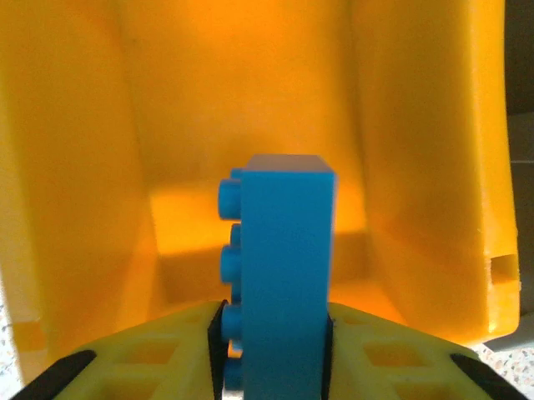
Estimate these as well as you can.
Please check if the fingers are aligned to the yellow bin at x=418, y=167 within 42 millimeters. (Y/N) Answer: N
how much further forward from the jaw tips to the yellow bin at x=418, y=167
Roughly is fine. Answer: ~26 millimeters
How far off is the blue brick at x=279, y=267 from the hand's fingertips? Roughly is fine. Answer: ~32 millimeters
